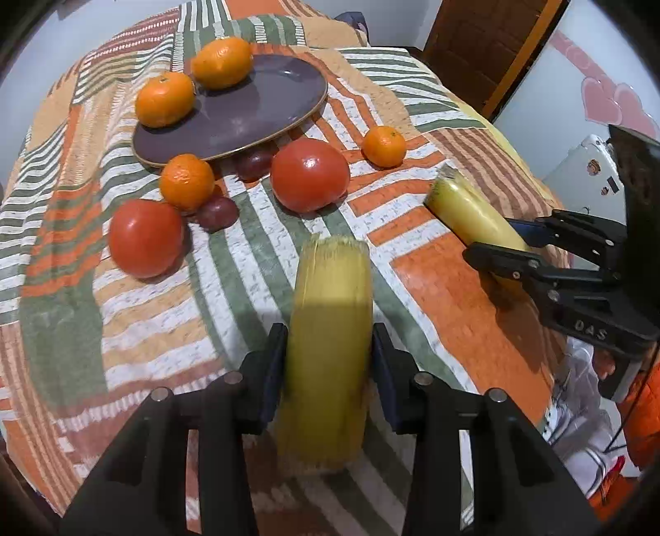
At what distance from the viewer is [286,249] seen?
140 mm

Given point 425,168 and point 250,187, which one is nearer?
point 250,187

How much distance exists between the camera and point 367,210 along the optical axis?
6.20 inches

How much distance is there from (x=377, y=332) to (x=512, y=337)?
0.104 m

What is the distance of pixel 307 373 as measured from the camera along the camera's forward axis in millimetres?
92

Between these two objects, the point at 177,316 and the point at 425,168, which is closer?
the point at 177,316

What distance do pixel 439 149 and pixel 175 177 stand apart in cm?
21.1

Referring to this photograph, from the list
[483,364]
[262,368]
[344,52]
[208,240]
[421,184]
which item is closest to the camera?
[262,368]

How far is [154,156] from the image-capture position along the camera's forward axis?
0.152 meters

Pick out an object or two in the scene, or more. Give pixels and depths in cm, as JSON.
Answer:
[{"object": "purple plate", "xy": [264, 111], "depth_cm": 18.7}, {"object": "small orange", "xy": [385, 146], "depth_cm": 16.6}]

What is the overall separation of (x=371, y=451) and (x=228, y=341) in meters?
0.092

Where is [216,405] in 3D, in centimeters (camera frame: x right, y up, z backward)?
(-3.4, -4.1, -6.1)

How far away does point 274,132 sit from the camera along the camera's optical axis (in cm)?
15.8

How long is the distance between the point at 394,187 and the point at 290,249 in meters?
0.084

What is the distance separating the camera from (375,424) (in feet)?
0.359

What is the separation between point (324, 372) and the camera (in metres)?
0.092

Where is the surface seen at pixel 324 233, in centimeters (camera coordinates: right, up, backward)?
(-0.4, 1.9, -14.9)

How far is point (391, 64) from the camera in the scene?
259 millimetres
